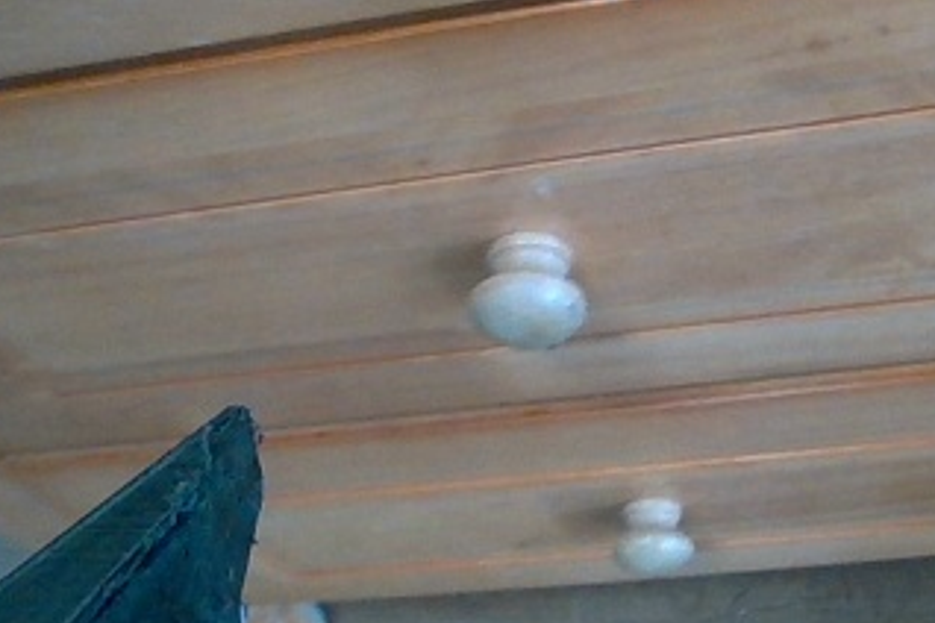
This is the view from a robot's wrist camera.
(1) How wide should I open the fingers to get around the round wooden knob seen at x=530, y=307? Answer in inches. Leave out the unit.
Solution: 0.9
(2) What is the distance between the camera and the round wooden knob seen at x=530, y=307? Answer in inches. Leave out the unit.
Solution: 9.4
